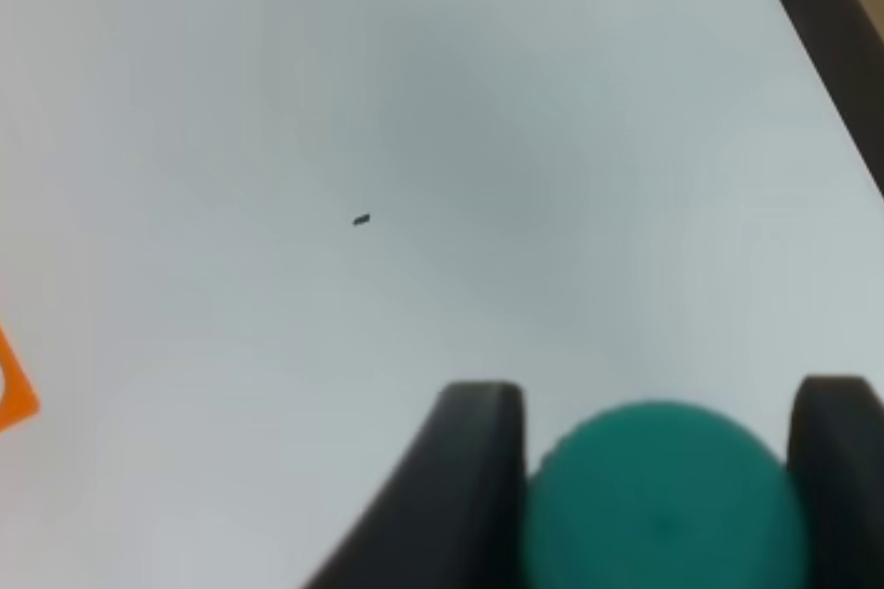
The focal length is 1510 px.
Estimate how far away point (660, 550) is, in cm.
10.3
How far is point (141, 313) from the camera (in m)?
0.386
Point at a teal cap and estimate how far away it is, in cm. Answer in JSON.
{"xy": [665, 535], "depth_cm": 10.4}
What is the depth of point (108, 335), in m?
0.377
